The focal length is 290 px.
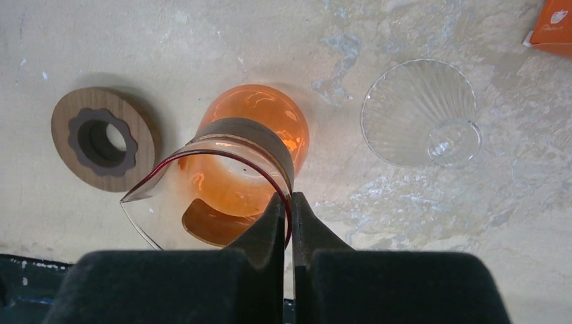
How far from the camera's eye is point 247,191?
0.174 m

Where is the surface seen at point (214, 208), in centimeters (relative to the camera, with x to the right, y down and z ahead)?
(-4.5, 2.4, 17.0)

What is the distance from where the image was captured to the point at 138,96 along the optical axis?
274mm

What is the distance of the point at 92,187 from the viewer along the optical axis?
1.046ft

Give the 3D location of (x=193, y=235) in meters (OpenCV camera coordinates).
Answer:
(-0.053, 0.037, 0.158)

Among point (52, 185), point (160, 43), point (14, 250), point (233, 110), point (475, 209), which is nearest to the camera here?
point (233, 110)

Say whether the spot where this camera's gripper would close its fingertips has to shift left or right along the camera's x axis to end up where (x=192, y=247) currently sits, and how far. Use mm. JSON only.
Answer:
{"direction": "left", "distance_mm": 51}

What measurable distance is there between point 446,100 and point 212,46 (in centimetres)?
20.4

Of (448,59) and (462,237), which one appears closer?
(448,59)

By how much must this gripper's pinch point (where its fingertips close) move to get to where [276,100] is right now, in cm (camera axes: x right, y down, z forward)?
(-1.0, -6.7, 8.1)

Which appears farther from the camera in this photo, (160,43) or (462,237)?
(462,237)

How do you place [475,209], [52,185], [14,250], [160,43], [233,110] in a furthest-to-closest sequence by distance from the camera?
1. [14,250]
2. [52,185]
3. [475,209]
4. [160,43]
5. [233,110]

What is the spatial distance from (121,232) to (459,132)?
36.9 centimetres

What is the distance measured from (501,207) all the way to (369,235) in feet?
0.416

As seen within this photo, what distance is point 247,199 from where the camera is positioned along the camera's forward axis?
17.3cm

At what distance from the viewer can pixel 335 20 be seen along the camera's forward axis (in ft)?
0.763

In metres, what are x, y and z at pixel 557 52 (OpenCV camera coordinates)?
(0.193, -0.083, 0.211)

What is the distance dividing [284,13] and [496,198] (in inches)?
9.98

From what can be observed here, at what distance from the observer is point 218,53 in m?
0.252

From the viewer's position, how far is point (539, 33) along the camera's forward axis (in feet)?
0.686

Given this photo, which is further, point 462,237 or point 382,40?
point 462,237

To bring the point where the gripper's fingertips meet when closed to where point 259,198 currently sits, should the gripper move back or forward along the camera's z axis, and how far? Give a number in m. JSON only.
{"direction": "forward", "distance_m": 0.023}

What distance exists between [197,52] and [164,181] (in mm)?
152

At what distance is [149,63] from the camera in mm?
261

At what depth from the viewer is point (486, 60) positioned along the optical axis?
9.11 inches

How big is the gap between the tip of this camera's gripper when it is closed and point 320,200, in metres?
0.149

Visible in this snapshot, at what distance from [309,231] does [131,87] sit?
0.835ft
